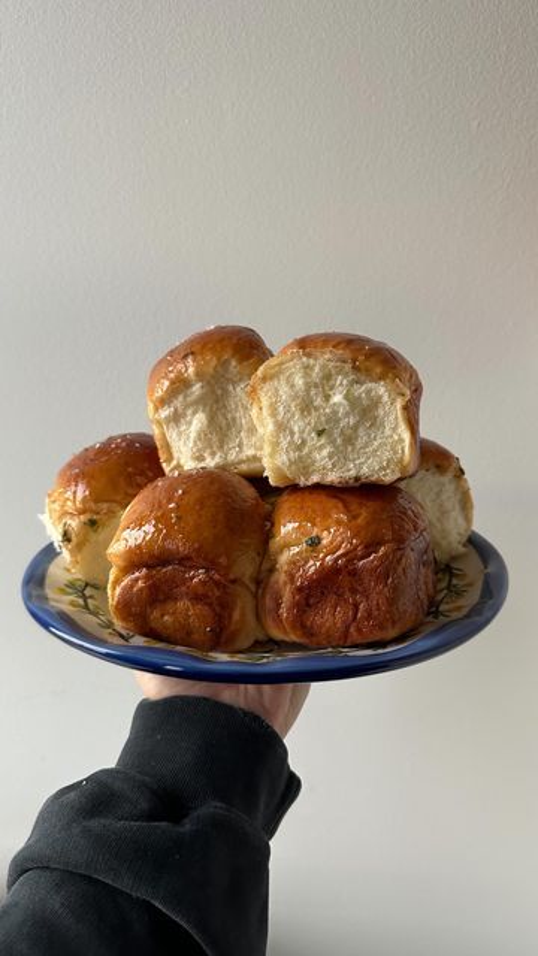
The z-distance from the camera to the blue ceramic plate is 67.1 centimeters.
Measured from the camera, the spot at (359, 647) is 69.6 centimeters away.
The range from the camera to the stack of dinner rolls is 76.3 centimeters.
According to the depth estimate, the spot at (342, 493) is 71.6 centimeters from the camera.
